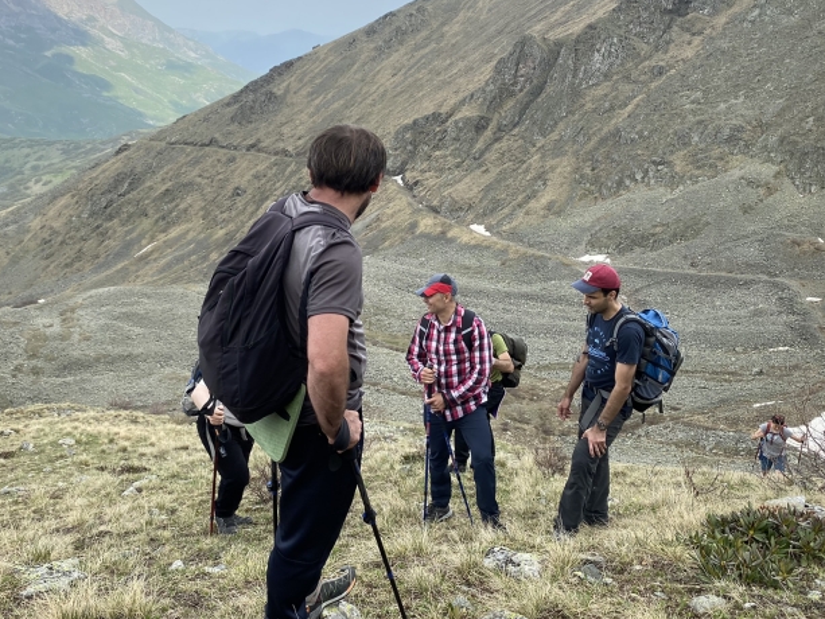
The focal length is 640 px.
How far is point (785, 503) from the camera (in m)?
5.64
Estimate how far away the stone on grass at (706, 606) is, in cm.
395.1
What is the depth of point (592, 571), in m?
4.62
